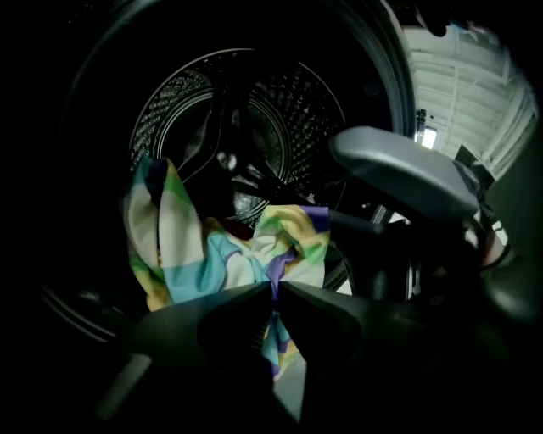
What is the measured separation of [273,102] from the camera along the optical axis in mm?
343

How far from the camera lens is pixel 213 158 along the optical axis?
41.4cm

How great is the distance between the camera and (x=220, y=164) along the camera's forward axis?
1.425ft

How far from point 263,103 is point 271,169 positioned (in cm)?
25.6

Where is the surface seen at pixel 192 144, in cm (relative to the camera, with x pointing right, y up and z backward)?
(-26.4, 24.2, -33.9)

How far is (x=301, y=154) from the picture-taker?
43.1 cm

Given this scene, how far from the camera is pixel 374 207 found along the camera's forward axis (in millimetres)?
183

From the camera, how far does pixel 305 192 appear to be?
41.5 cm

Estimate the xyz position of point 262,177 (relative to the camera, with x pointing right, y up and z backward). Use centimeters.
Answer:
(-4.6, 17.3, -52.0)

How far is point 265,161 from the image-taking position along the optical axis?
0.48 meters

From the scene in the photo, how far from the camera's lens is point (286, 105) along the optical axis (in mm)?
328

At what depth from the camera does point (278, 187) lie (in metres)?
0.57

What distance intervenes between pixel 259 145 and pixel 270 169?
0.11m

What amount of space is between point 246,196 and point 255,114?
324 millimetres

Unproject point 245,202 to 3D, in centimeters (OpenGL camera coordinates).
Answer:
(-12.1, 7.2, -54.5)

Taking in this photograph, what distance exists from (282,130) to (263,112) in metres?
0.10
